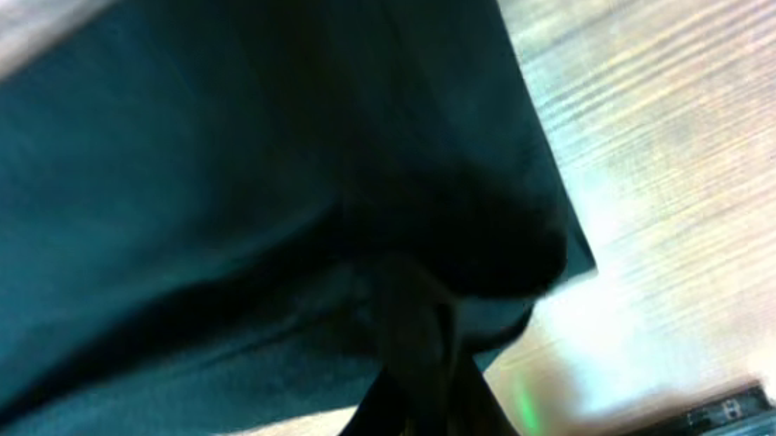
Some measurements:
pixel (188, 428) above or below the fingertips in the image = Below
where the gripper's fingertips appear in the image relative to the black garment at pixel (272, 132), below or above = Below
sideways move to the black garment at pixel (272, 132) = Left: 0.04 m
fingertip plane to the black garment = 0.04 m
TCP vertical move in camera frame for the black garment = Up
